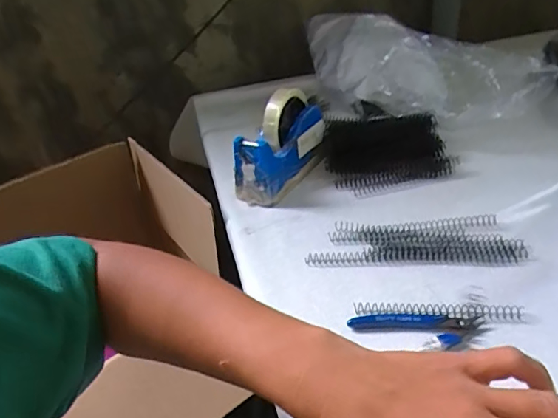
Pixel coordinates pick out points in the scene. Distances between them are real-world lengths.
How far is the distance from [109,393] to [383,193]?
0.414 m

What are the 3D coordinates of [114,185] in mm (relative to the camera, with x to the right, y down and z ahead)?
(-277, -39, 800)

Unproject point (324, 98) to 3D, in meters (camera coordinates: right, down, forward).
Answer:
(0.082, -0.196, 0.832)

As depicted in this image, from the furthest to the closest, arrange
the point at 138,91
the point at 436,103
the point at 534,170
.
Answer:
1. the point at 138,91
2. the point at 436,103
3. the point at 534,170

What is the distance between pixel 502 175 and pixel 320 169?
24.1 cm

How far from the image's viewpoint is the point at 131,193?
0.815 metres

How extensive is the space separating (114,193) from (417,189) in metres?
0.506

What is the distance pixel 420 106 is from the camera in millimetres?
694

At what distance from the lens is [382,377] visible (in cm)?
23.4

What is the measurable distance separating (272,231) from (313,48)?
0.486m

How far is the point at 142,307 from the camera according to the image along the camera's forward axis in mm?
286

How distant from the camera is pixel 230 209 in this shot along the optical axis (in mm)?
622

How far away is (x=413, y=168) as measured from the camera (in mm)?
639

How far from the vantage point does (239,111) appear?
876mm

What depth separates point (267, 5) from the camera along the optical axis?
3.014ft

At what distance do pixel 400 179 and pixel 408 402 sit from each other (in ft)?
1.432

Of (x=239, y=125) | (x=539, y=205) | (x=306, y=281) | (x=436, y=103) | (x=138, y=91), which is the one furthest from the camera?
(x=138, y=91)

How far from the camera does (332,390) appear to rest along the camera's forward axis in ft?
0.762

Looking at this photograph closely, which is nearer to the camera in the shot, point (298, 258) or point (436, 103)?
point (298, 258)

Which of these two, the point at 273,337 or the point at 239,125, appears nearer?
the point at 273,337

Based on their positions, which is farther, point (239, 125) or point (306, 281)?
point (239, 125)

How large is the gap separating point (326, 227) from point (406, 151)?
19.3cm

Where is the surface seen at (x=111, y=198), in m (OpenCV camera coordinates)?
(-0.290, -0.019, 0.821)
